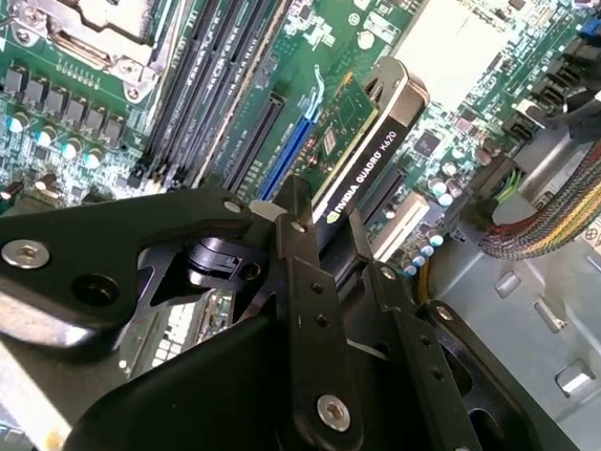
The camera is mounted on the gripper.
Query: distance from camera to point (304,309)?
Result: 8.3 centimetres
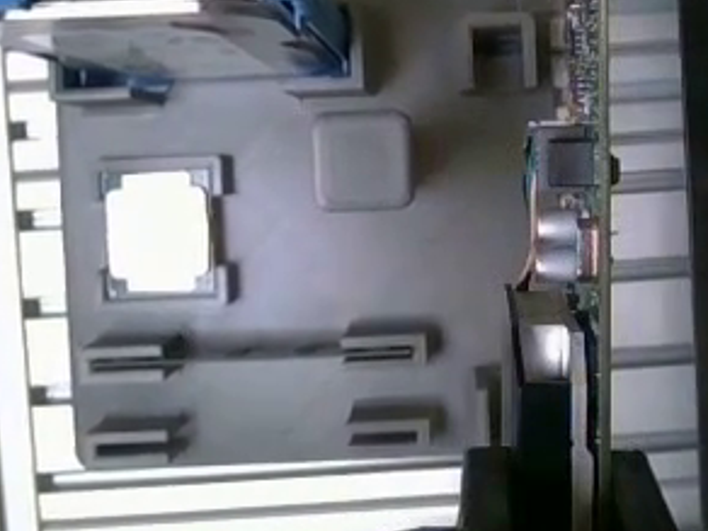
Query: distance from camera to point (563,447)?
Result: 15.5 centimetres
